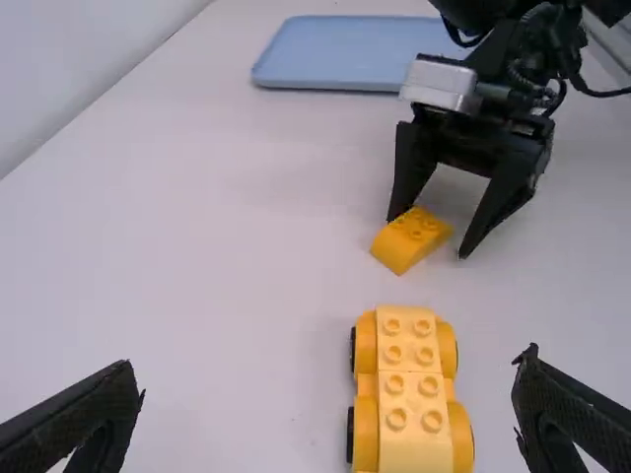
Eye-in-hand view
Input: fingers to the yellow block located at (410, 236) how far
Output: about 7.8 inches
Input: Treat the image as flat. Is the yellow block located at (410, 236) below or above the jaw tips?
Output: above
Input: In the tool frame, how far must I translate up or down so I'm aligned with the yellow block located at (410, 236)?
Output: down by 1.9 inches
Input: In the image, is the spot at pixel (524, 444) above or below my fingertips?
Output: below
